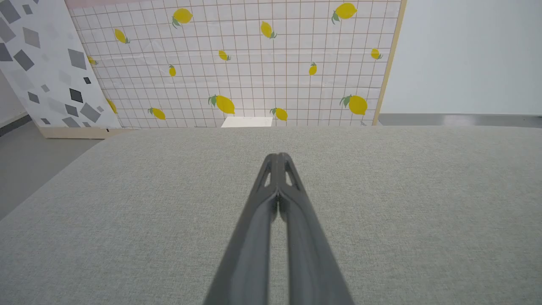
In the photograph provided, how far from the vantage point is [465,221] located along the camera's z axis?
0.726ft

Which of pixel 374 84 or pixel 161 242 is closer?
pixel 161 242

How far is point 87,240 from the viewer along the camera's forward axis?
214 mm

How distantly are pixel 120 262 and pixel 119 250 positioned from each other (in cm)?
1.4

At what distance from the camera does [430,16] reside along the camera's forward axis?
75.8cm

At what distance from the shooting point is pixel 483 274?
0.580 ft

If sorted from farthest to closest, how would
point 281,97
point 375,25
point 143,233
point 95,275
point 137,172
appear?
1. point 281,97
2. point 375,25
3. point 137,172
4. point 143,233
5. point 95,275

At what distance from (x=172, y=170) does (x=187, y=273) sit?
156mm

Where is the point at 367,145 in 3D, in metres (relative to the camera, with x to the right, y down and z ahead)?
(0.162, 0.000, 0.345)

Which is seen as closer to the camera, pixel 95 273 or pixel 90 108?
pixel 95 273

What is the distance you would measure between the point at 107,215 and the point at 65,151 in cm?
102.5

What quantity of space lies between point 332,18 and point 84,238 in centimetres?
77.7

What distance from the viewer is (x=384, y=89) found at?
757 mm

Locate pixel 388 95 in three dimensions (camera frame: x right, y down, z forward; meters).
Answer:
(0.537, -0.226, 0.931)

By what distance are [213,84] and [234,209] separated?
26.22 inches

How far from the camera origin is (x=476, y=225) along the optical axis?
0.707ft

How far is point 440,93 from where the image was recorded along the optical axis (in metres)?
0.914

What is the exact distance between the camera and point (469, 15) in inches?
29.28

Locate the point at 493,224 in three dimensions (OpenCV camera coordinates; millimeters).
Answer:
(247, 88, 216)

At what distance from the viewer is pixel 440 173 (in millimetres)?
285

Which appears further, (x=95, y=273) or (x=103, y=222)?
(x=103, y=222)

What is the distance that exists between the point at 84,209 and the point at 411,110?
46.21 inches

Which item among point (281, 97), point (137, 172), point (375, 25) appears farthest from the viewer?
point (281, 97)
